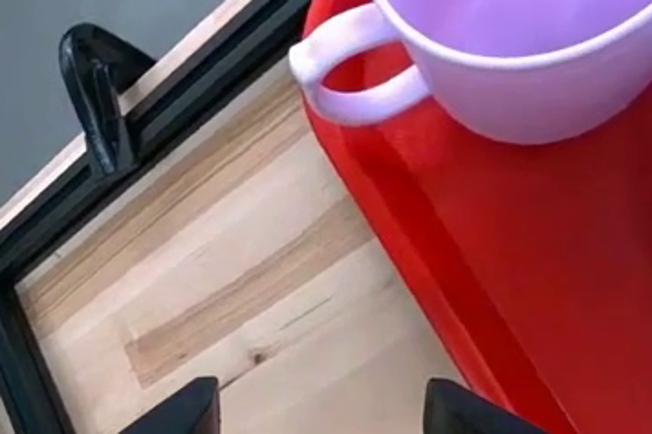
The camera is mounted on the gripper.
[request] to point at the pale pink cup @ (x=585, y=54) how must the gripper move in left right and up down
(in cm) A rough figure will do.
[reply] right 6 centimetres and up 6 centimetres
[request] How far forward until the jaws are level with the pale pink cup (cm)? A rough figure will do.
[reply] around 5 centimetres
